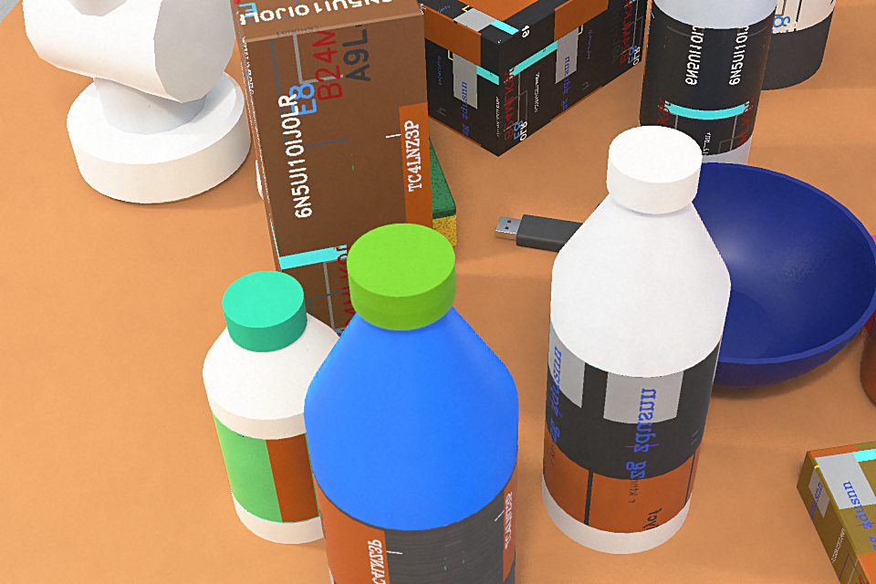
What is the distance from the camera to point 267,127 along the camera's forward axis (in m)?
0.46

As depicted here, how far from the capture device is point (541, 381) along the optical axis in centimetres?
57.0

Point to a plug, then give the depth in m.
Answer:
[537,232], 0.633 m

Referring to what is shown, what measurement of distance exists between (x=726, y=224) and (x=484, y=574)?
0.28 meters

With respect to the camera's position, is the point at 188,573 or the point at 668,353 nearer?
the point at 668,353

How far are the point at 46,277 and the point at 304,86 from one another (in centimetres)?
24.7

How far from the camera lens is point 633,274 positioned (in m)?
0.41

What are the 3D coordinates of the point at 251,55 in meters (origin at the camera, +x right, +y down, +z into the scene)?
(-0.067, -0.085, 0.438)

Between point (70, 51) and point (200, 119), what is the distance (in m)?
0.08

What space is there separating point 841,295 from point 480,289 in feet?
0.57

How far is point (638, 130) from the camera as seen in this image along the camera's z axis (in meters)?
0.41

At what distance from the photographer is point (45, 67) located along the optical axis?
773 millimetres

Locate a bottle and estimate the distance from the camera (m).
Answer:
[267,403], 0.452 m

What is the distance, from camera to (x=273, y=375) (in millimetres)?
450

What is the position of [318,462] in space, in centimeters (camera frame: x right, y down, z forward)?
(-3.7, 5.2, 37.1)

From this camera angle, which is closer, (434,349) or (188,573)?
(434,349)

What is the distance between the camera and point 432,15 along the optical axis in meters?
0.67

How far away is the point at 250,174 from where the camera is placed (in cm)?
68.8

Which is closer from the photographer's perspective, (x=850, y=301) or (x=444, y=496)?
(x=444, y=496)
